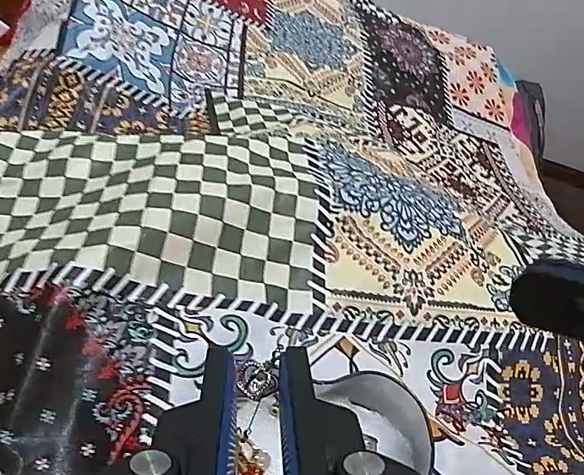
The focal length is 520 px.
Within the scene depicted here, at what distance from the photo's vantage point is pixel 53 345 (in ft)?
0.702

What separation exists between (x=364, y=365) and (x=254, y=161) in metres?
0.145

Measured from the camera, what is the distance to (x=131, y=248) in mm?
249

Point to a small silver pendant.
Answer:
(253, 379)

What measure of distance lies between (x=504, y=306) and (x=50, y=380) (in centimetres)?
26.9

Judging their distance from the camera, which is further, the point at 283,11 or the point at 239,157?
the point at 283,11

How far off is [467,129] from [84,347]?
63.3 centimetres

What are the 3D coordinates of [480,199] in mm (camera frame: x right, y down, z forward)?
(227, -46, 594)

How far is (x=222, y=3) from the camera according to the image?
611mm

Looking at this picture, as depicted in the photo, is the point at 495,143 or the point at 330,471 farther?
the point at 495,143

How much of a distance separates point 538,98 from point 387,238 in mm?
1500

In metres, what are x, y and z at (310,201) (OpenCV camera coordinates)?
(0.011, -0.022, 0.312)

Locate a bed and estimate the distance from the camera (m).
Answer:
[123, 214], 0.265 m

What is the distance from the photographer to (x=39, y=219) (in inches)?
10.79

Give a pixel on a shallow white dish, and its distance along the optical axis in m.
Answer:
(377, 415), 0.226 m

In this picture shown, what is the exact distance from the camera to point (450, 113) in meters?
0.705

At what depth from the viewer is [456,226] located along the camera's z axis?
35.6 cm

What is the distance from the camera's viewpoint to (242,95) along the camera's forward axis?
1.818ft

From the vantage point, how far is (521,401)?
29.7 centimetres

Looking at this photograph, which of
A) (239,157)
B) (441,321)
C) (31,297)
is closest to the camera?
(31,297)
